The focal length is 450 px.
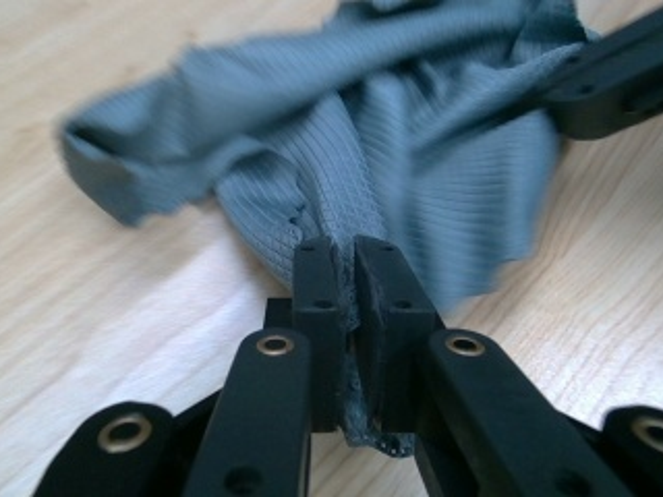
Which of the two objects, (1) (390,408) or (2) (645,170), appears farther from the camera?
(2) (645,170)

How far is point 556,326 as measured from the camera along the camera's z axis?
0.465 feet

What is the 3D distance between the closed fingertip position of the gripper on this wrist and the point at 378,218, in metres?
0.023

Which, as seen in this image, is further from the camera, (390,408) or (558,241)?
(558,241)

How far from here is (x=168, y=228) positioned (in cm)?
15.1

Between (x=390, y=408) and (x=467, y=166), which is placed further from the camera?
(x=467, y=166)

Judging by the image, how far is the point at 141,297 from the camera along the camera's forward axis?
139 millimetres

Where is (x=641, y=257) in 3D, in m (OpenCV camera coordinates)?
(0.102, 0.003, 0.155)

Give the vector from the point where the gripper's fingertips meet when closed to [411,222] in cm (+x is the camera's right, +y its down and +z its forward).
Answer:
(2.2, -1.5, 1.9)

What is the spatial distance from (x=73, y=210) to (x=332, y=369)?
0.407 feet

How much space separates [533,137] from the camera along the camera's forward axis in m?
0.134

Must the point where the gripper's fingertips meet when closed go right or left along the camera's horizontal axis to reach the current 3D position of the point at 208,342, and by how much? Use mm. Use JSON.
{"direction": "left", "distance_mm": 38}

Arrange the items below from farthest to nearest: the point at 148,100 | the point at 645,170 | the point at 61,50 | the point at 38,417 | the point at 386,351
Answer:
the point at 61,50 → the point at 645,170 → the point at 148,100 → the point at 38,417 → the point at 386,351

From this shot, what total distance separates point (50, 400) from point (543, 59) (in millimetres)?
182

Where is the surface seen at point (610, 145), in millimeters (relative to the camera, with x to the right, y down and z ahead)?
(106, -39, 180)

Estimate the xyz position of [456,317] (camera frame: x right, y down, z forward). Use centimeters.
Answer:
(3.7, 2.0, 13.6)

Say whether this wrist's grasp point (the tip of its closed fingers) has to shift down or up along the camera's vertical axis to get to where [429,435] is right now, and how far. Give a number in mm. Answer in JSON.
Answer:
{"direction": "down", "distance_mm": 22}

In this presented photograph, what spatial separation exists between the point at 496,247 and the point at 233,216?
0.077 metres

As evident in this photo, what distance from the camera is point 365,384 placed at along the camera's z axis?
3.45 inches

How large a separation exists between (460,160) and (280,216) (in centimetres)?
5.9

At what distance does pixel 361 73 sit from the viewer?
0.168 metres

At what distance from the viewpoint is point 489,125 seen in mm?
159

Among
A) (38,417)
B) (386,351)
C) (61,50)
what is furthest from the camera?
(61,50)

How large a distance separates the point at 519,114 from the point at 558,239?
0.044 m

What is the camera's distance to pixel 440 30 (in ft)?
0.585

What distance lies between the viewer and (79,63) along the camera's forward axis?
0.192 m

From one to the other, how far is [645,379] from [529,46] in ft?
0.420
